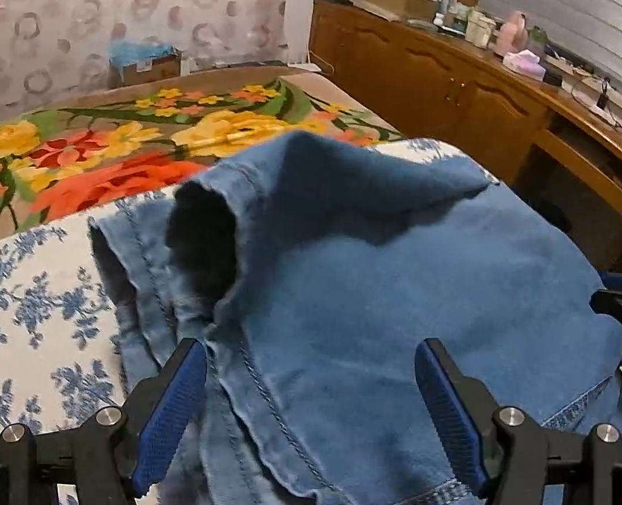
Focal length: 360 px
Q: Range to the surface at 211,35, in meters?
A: It's 1.584 m away.
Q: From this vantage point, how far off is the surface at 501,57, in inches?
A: Depth: 47.6 in.
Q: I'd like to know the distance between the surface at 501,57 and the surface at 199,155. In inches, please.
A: I get 51.5 in.
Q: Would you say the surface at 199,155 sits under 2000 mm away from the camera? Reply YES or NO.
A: YES
